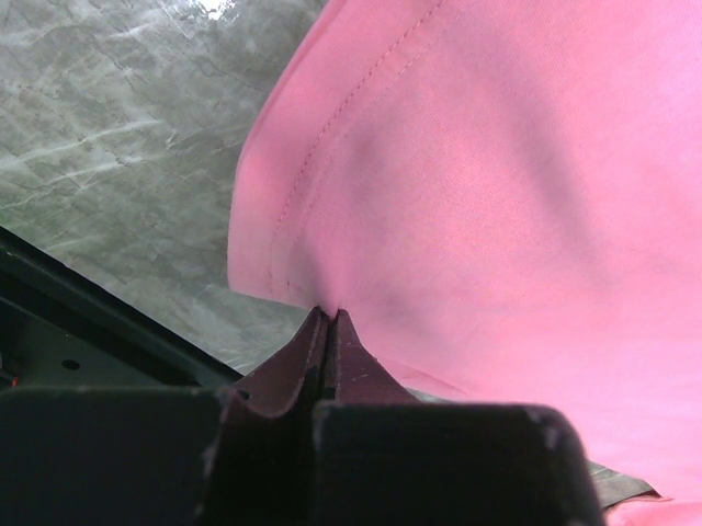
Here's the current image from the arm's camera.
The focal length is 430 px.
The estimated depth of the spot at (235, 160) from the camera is 126 millimetres.
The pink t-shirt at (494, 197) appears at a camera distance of 139 millimetres.
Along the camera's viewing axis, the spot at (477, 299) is 169 millimetres out.
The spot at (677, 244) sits 159 millimetres from the camera.
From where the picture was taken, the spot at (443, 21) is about 105 millimetres away.
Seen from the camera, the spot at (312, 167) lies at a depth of 128 millimetres.
